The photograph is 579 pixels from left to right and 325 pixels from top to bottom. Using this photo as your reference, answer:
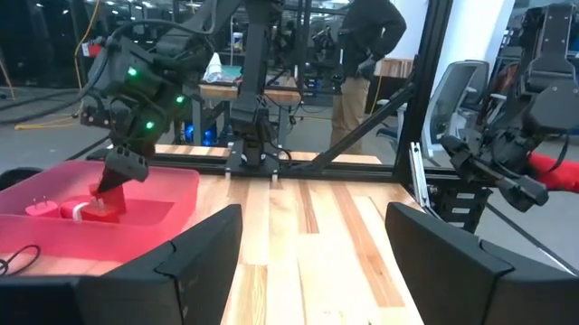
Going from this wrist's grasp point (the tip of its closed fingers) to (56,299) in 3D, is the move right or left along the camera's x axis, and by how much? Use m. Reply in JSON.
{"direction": "left", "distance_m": 0.038}

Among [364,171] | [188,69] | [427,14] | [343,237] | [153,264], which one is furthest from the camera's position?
[364,171]

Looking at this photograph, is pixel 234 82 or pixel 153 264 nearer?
pixel 153 264

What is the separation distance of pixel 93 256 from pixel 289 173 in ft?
1.39

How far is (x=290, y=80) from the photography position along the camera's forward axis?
2.21 metres

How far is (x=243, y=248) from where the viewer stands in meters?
0.46

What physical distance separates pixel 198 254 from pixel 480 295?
62 mm

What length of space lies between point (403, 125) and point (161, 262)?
697 mm

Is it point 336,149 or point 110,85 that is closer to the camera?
point 110,85

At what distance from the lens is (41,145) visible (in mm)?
2964

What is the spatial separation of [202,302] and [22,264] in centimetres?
47.4

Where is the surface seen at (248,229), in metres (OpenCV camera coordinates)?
(-0.075, 0.111, 0.506)

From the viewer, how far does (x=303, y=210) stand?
0.58m

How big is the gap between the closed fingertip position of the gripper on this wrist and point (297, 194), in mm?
535

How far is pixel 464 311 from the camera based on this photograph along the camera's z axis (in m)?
0.07

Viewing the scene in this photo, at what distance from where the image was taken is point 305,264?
43.9 centimetres

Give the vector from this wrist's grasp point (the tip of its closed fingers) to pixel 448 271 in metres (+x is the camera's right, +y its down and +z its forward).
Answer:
(0.029, 0.007, -0.038)

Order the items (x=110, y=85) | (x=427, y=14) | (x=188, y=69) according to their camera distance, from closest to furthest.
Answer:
(x=110, y=85) < (x=188, y=69) < (x=427, y=14)

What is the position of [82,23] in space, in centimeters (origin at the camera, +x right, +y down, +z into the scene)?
(-311.9, -212.2, 432.8)

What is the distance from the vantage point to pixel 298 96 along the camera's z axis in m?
1.96

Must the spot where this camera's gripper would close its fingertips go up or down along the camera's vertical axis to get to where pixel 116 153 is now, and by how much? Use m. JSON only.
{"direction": "up", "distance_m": 0.036}

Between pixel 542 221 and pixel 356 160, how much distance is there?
93.75 inches

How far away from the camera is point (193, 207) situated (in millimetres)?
541

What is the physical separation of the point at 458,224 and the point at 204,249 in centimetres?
86.2

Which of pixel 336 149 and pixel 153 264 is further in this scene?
pixel 336 149

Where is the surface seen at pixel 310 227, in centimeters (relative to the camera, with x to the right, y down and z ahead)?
(3.5, 11.1, 53.0)

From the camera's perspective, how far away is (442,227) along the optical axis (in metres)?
0.08
